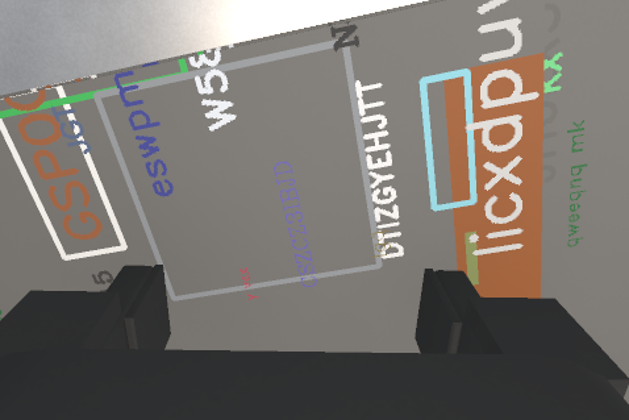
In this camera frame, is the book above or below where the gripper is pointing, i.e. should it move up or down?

up

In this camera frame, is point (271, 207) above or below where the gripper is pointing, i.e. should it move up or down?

up

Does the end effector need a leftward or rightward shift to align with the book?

right

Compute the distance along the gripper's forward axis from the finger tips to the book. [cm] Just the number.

0.8

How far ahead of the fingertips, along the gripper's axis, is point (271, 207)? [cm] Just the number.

0.9

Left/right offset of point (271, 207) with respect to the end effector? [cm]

left 0.6

